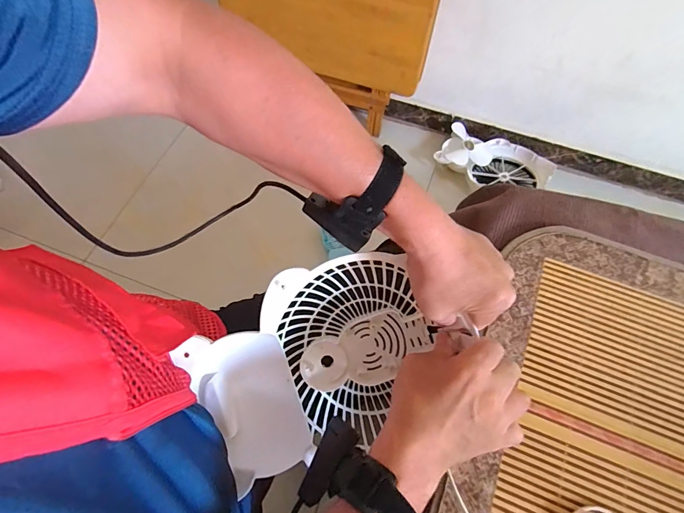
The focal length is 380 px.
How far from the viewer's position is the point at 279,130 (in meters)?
0.268

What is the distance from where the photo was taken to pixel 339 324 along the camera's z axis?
45.8cm

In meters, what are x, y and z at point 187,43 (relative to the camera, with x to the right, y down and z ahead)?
(-0.094, -0.129, 0.228)

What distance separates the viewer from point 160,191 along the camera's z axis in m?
1.141

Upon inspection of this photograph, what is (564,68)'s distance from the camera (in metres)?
0.947

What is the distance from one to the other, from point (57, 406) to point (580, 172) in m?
1.284

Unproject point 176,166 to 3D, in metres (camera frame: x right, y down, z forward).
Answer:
(-0.503, -0.273, 1.144)

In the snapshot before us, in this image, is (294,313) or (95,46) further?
(294,313)

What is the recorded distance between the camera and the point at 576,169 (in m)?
1.100

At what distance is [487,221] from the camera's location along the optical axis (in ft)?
1.648

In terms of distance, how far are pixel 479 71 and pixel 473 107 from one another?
0.310ft

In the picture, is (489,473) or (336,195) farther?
(489,473)

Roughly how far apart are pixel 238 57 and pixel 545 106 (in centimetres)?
102.7

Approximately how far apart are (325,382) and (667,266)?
437mm

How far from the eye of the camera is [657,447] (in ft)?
1.229

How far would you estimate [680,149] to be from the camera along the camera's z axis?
95.9 centimetres

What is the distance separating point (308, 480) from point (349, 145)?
0.281m

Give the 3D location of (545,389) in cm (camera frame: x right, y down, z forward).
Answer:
(21.7, 14.1, 40.0)

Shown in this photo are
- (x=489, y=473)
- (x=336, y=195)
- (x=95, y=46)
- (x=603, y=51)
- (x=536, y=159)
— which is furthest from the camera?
(x=536, y=159)

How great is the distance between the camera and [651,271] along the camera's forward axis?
1.481 ft

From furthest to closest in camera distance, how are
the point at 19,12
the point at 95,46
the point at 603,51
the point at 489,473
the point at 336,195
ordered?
the point at 603,51, the point at 489,473, the point at 336,195, the point at 95,46, the point at 19,12

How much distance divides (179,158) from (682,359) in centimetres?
120.3

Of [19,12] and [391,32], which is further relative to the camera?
[391,32]
